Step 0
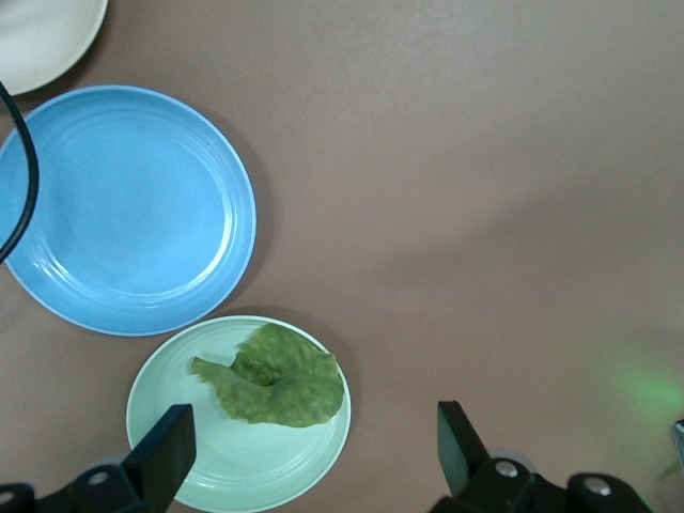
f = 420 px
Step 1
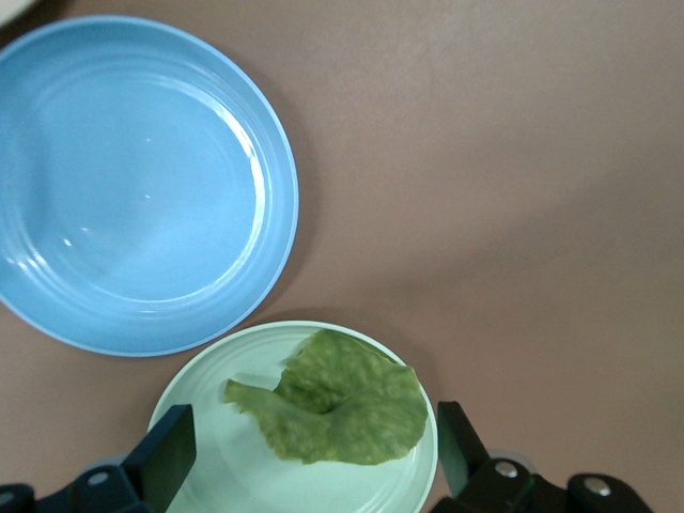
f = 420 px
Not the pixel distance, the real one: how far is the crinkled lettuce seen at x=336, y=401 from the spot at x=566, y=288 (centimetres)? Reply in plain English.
From the crinkled lettuce seen at x=336, y=401 to the spot at x=566, y=288 it is 18.8 cm.
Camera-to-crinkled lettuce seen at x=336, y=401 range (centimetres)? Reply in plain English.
The distance from the camera to the crinkled lettuce seen at x=336, y=401 comes out to 29.1 cm.
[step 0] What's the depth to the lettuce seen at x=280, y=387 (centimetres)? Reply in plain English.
In camera coordinates, the lettuce seen at x=280, y=387 has a depth of 38.4 cm.
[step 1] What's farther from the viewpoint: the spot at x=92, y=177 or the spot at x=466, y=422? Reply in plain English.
Ranking the spot at x=92, y=177 and the spot at x=466, y=422 by depth, the farther comes out as the spot at x=92, y=177.
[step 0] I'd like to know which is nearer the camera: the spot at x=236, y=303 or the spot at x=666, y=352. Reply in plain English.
Looking at the spot at x=236, y=303 and the spot at x=666, y=352, what sits nearer the lens is the spot at x=236, y=303.
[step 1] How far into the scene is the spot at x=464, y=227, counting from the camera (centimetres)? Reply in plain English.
Seen from the camera, the spot at x=464, y=227 lies at a depth of 29.1 cm.
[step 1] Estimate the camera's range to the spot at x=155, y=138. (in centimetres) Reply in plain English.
The estimated depth of the spot at x=155, y=138 from the camera is 25.8 cm.
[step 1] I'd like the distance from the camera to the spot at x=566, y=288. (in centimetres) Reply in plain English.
The spot at x=566, y=288 is at a depth of 30.6 cm.
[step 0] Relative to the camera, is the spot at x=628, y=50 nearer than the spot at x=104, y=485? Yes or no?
No.
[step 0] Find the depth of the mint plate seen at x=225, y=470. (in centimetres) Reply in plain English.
The z-distance from the camera to the mint plate seen at x=225, y=470 is 40.2 cm.
